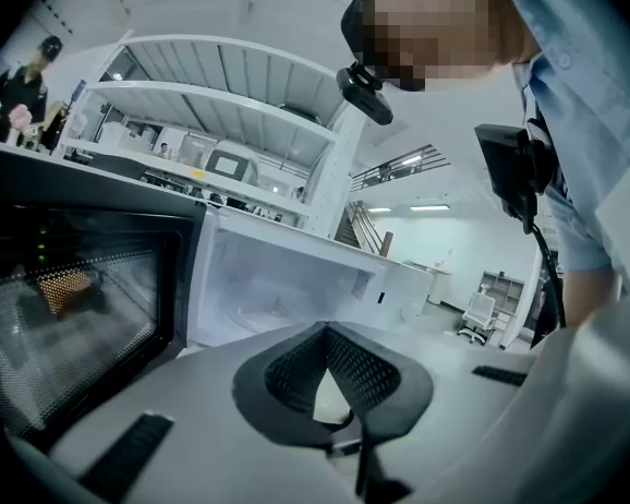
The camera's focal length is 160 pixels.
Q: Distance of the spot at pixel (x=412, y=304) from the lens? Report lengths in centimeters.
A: 27.8 centimeters
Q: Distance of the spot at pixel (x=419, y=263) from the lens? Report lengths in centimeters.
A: 381.2 centimeters
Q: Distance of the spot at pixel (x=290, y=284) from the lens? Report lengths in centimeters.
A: 52.7 centimeters
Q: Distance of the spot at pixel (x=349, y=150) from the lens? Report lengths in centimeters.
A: 118.6 centimeters
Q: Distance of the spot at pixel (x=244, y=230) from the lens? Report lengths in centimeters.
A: 22.5 centimeters
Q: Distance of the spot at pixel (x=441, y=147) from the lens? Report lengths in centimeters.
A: 164.8 centimeters
